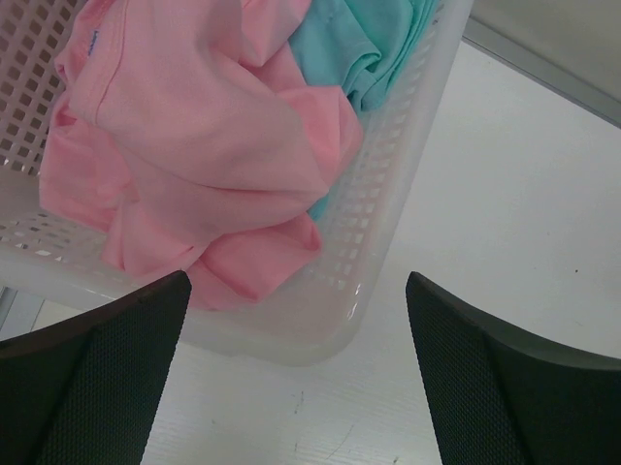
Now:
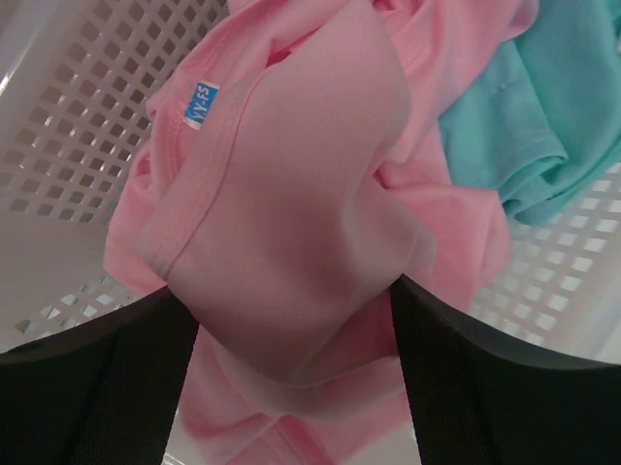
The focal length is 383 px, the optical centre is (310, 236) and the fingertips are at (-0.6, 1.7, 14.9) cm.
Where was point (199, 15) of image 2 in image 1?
out of view
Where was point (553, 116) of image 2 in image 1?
[369, 31]
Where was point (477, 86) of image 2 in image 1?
[315, 18]
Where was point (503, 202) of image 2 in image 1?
[347, 95]
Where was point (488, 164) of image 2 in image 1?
[333, 73]
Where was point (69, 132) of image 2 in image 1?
out of view
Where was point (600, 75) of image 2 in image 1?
out of view
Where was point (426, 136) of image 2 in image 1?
[281, 54]
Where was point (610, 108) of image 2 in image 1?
[398, 16]
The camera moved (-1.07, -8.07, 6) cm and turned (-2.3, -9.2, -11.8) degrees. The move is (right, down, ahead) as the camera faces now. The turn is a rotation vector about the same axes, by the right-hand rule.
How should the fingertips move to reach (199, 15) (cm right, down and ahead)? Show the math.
In image 1: out of view, so can't triangulate
Depth by eye ~ 20.5 cm
Right of the camera ~ -6.0 cm
Down from the camera ~ -12.0 cm
Offset = (right, down, depth) - fingertips = (-6.0, -12.0, 20.5) - (-0.6, 1.7, 14.9) = (-5.4, -13.7, 5.6) cm
Between the fingers? no
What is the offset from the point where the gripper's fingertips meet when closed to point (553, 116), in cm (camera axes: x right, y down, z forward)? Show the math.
In image 1: (369, 31)
Lens distortion: small
Without the rotation = (369, 31) rotated by (2.3, 9.2, 11.8) degrees = (482, 25)
Parallax in y = 25 - 116 = -91 px
Pixels from centre = 25 - 236 = -211 px
Depth = (focal length * move down - pixels from centre * move ahead) / parallax = (383 * (-8.07) - (-211) * 6) / (-91) = (-3090.81 - (-1266)) / (-91) = -1824.81 / (-91) = 20.1 cm
Right of the camera ~ 13.0 cm
Down from the camera ~ -6.3 cm
Offset = (right, down, depth) - fingertips = (13.0, -6.3, 20.1) - (-0.6, 1.7, 14.9) = (13.6, -8.0, 5.2) cm
Between the fingers? no
